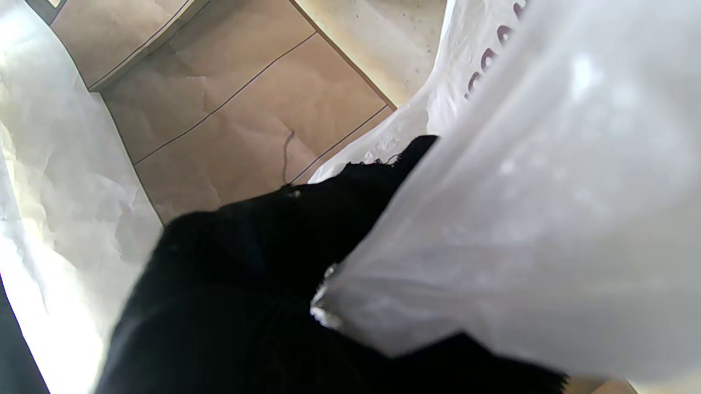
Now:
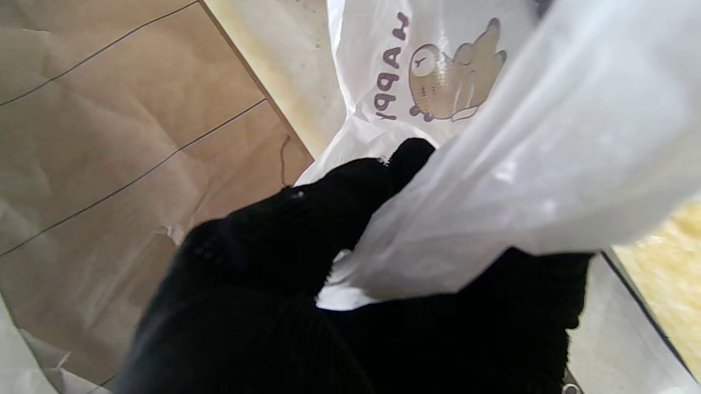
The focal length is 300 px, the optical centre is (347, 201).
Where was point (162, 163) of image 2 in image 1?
[305, 170]
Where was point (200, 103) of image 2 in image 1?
[330, 116]
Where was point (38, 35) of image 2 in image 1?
[197, 81]
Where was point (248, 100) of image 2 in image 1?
[372, 108]
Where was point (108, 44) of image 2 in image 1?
[251, 79]
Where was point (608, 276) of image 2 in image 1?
out of view
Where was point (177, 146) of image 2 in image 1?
[316, 155]
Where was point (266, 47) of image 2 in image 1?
[382, 60]
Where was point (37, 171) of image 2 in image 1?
[209, 186]
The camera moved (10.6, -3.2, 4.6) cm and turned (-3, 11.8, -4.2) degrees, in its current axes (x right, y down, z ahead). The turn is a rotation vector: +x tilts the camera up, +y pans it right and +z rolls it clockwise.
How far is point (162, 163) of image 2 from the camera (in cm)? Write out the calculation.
Match in image 1: (305, 170)
Lens distortion: small
Without the rotation = (305, 170) rotated by (3, -11.8, 4.2) degrees = (242, 146)
Parallax in x = 242 - 162 = 80 px
Pixels from centre = 242 - 347 = -105 px
Depth = (focal length * move right - pixels from centre * move ahead) / parallax = (300 * 10.6 - (-105) * 4.6) / 80 = (3180 - (-483)) / 80 = 3663 / 80 = 45.8 cm
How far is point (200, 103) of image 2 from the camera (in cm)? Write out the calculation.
Match in image 1: (330, 116)
Lens distortion: small
Without the rotation = (330, 116) rotated by (3, -11.8, 4.2) degrees = (273, 92)
Parallax in x = 273 - 200 = 73 px
Pixels from centre = 273 - 347 = -74 px
Depth = (focal length * move right - pixels from centre * move ahead) / parallax = (300 * 10.6 - (-74) * 4.6) / 73 = (3180 - (-340.4)) / 73 = 3520.4 / 73 = 48.2 cm
